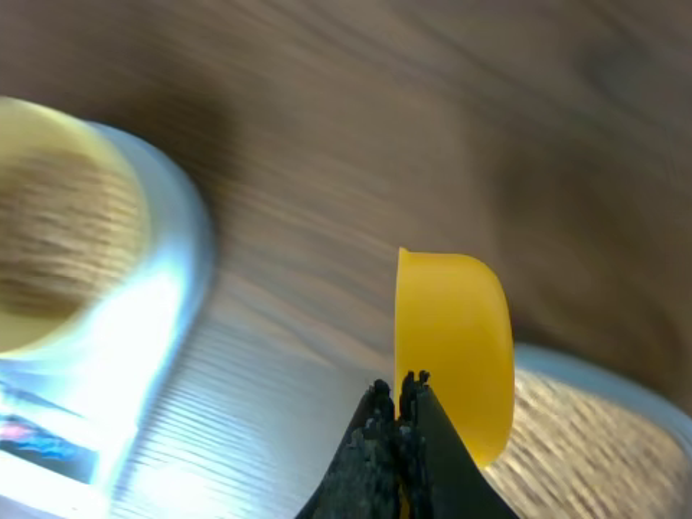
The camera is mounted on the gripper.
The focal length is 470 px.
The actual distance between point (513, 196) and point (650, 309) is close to twelve centimetres.
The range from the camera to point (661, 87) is thirty-one centimetres.
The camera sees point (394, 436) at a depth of seven centimetres.
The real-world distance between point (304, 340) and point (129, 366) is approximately ten centimetres.
